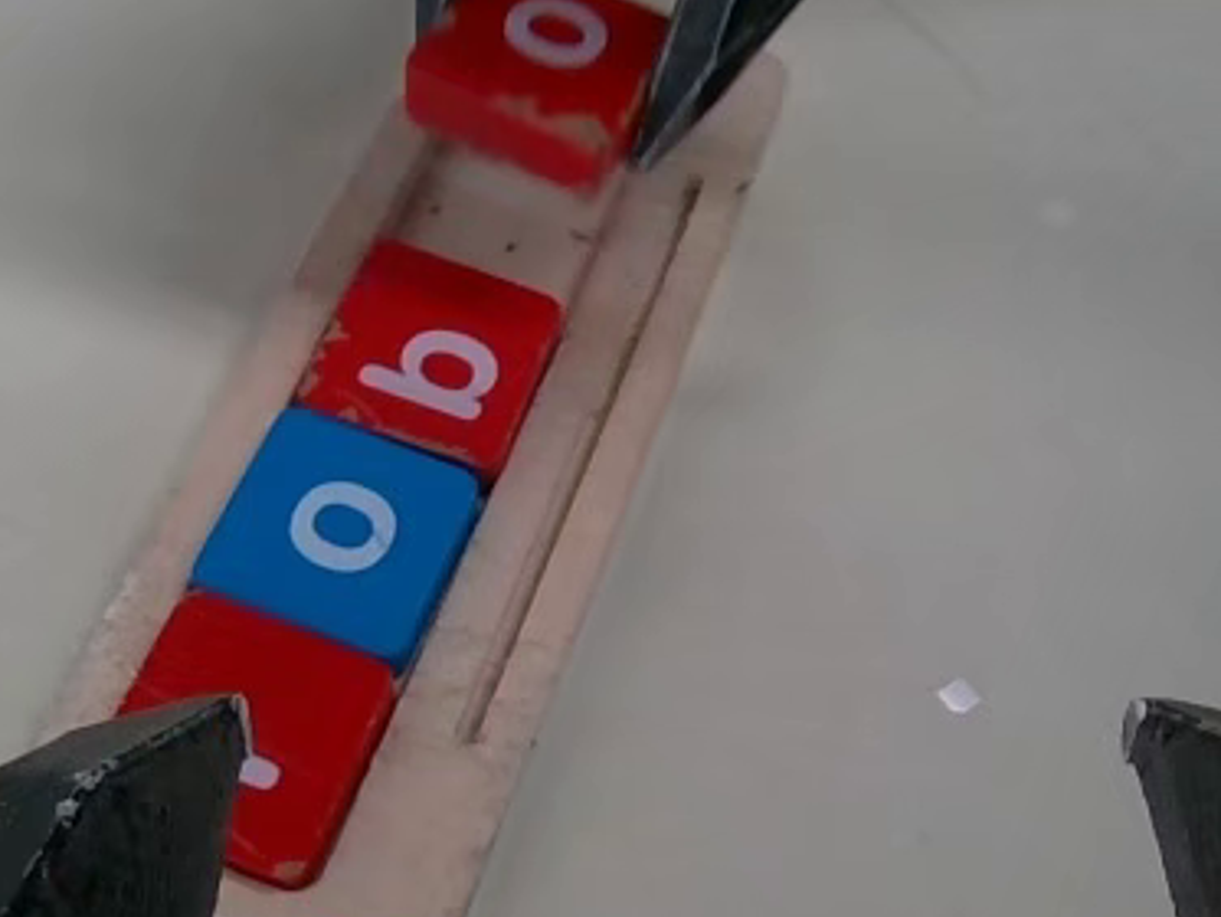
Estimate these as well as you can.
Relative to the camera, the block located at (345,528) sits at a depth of 18 centimeters.
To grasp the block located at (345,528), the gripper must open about 3 centimeters.
